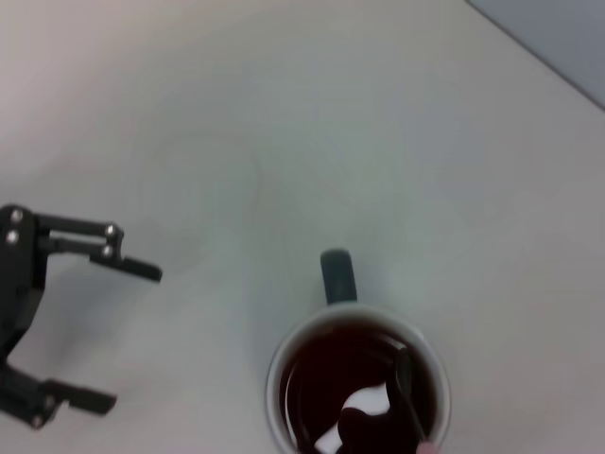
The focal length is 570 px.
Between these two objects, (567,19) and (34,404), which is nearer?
(34,404)

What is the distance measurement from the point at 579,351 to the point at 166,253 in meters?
0.254

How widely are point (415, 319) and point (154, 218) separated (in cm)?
17.9

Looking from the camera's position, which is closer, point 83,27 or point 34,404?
point 34,404

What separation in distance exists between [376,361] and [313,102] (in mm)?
191

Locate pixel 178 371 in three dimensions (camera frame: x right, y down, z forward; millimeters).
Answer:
(-78, 85, 342)

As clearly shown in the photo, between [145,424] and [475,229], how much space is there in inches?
9.07

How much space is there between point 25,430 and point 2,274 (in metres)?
0.124

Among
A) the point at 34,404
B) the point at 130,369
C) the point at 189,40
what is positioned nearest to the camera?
the point at 34,404

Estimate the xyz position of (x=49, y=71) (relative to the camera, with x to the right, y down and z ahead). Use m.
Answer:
(-0.187, -0.114, 0.418)

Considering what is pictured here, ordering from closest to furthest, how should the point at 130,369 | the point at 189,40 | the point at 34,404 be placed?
the point at 34,404, the point at 130,369, the point at 189,40

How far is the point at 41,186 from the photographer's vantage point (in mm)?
388

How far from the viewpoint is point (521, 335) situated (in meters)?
0.337

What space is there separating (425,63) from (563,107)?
9.6 centimetres

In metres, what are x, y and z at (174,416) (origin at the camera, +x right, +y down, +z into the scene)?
(-0.078, 0.109, 0.334)

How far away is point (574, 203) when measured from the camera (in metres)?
0.361

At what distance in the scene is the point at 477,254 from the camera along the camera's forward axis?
0.354m

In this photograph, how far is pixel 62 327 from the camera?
0.355 meters

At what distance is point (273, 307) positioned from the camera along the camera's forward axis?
13.82 inches

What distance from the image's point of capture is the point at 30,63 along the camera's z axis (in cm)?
42.2

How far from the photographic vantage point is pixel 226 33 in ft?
1.380

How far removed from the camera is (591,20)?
34.2 centimetres
